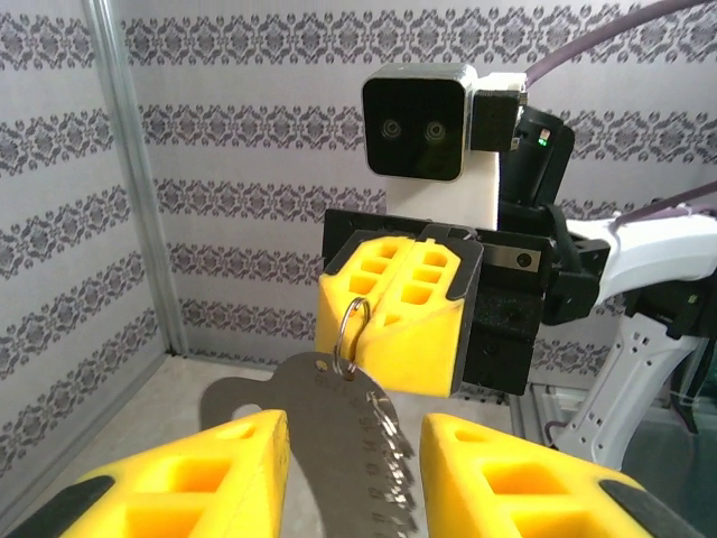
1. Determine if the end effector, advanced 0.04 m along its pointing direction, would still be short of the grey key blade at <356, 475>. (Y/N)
N
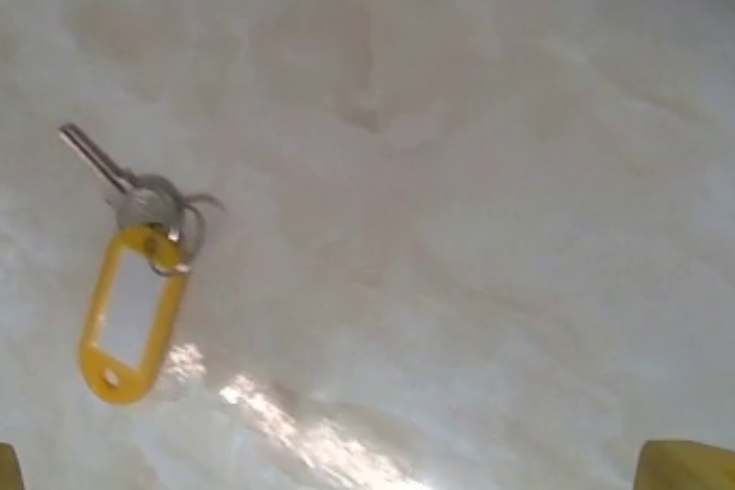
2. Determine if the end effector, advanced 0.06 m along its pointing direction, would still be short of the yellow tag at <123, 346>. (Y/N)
Y
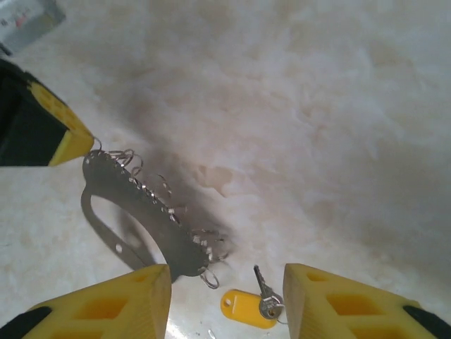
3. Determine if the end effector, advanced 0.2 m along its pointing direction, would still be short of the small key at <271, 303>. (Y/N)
N
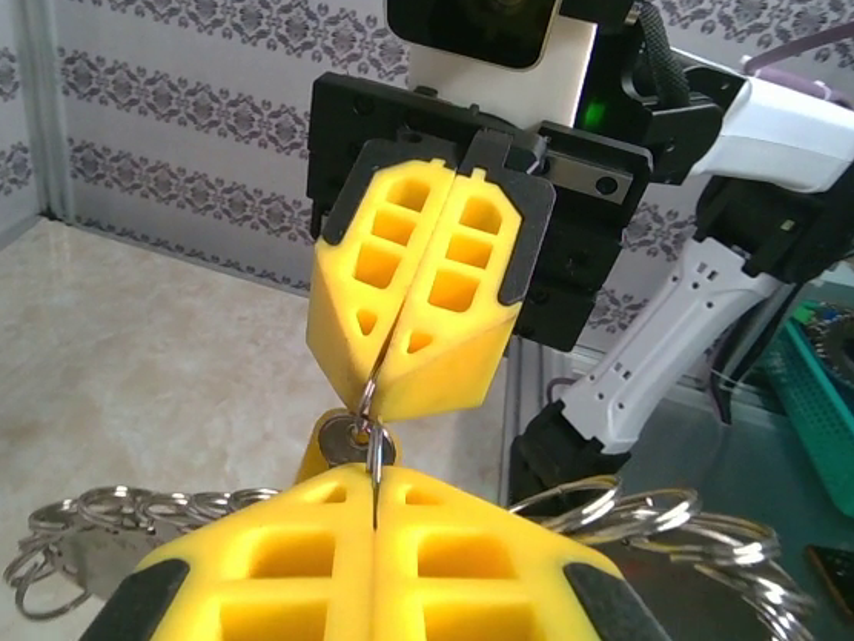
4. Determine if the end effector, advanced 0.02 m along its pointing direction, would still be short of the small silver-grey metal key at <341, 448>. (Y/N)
Y
